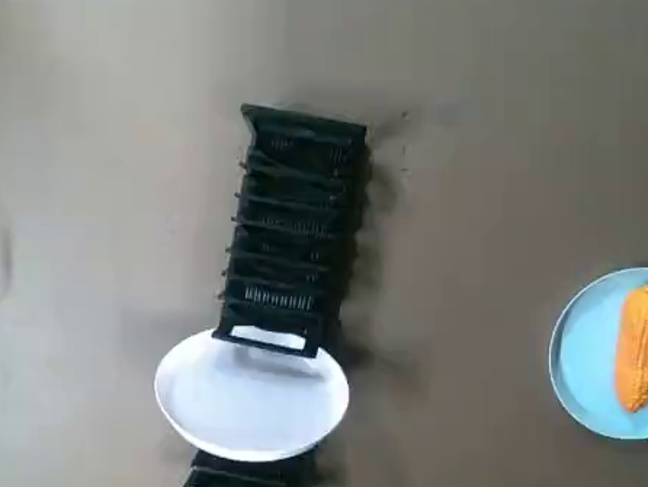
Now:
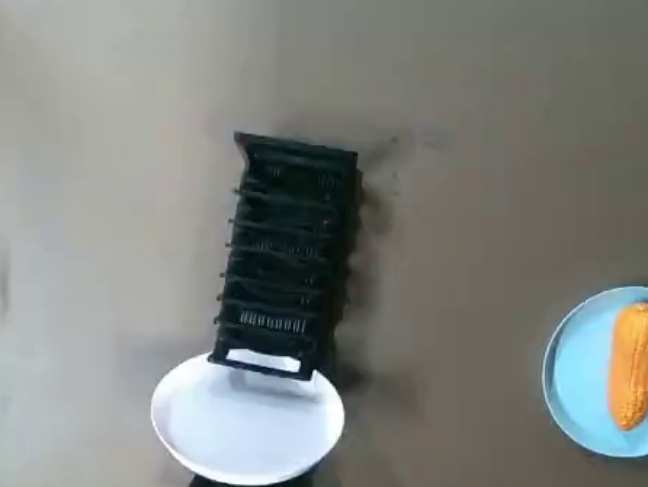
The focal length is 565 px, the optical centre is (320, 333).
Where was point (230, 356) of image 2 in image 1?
[234, 333]
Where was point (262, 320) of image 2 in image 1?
[267, 296]
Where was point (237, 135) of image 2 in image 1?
[244, 108]
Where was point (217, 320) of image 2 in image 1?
[221, 296]
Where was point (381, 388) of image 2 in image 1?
[386, 367]
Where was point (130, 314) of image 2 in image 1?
[133, 289]
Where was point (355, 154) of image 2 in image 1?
[363, 128]
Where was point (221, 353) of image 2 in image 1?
[225, 330]
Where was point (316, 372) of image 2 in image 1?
[320, 350]
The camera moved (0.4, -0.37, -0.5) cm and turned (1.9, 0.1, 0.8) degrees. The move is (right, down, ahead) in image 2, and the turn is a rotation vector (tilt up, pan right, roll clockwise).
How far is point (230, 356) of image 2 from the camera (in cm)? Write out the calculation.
Same point in image 1: (234, 333)
Lens distortion: small
Without the rotation = (234, 333) rotated by (-1.9, -0.1, -0.8) degrees = (233, 353)
Parallax in x = 233 - 230 = 3 px, too small to triangulate
Estimated depth ≈ 59.1 cm
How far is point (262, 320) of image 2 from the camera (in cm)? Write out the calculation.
Same point in image 1: (267, 296)
Lens distortion: small
Without the rotation = (267, 296) rotated by (-1.9, -0.1, -0.8) degrees = (266, 316)
Parallax in x = 266 - 262 = 4 px, too small to triangulate
Estimated depth ≈ 59.1 cm
